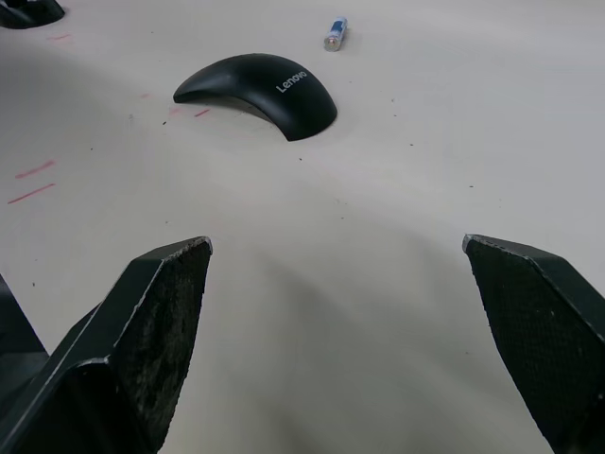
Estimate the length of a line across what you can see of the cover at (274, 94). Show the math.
True size ~ 9.5 cm
Edges: (200, 70), (337, 116)
Size in pixels = sqrt((337 - 200)**2 + (116 - 70)**2) = 145 px
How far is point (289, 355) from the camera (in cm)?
12.7
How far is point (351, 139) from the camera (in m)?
0.212
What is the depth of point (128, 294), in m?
0.063
